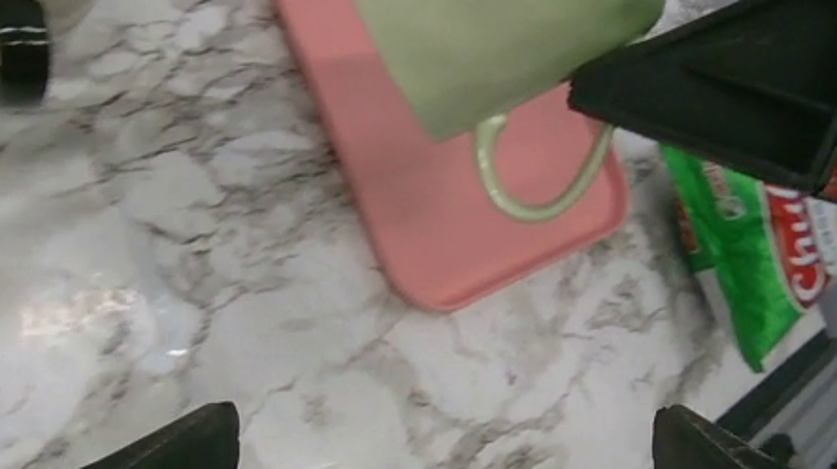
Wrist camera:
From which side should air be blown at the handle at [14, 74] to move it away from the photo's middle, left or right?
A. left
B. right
B
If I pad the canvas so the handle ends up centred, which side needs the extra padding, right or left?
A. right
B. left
B
